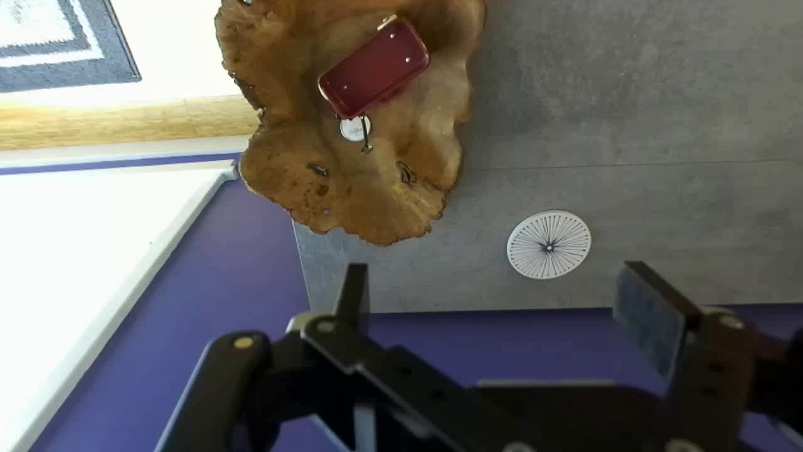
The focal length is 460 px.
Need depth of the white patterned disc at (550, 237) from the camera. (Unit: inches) 22.8 in
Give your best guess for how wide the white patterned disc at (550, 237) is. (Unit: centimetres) 10.5 cm
